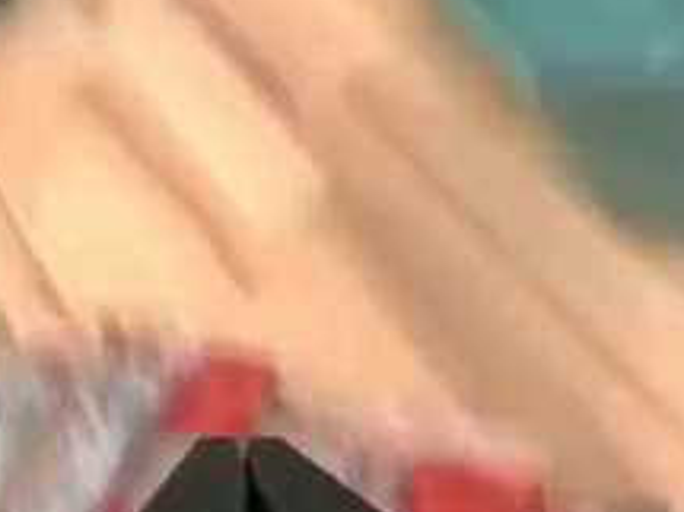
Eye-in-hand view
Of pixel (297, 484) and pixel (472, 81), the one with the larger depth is pixel (472, 81).
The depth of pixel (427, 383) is 40.2 cm.
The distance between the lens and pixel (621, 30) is 47.0 cm.
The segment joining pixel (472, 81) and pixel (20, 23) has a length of 29.2 cm.
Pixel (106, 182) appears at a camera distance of 51.3 cm.
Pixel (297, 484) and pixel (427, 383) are 31.4 cm apart.
